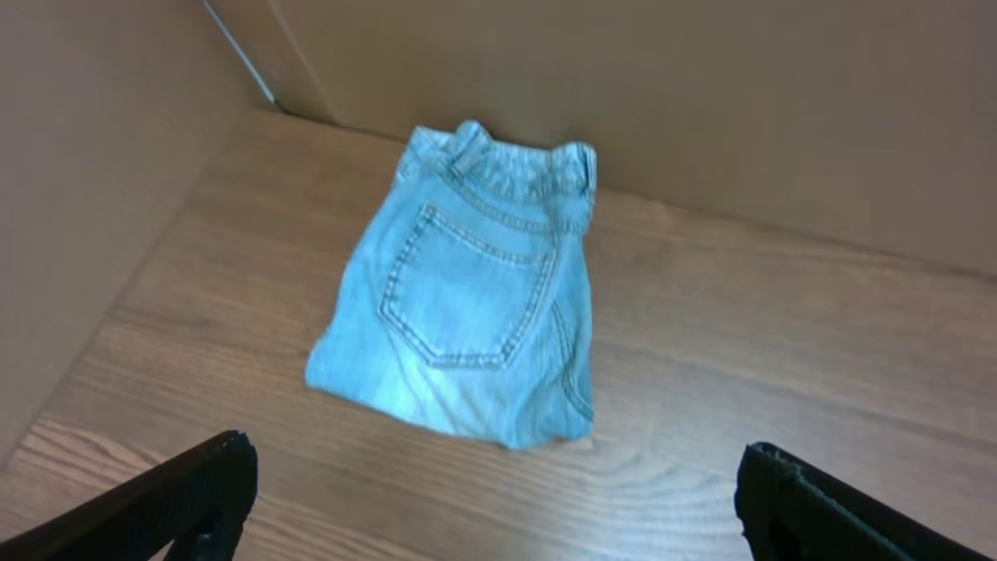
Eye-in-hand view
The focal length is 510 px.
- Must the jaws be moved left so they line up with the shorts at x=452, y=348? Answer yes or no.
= Yes.
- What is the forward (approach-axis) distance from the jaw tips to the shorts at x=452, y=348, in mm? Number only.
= 270
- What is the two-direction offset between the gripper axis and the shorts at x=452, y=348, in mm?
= 38 to the left and 153 down
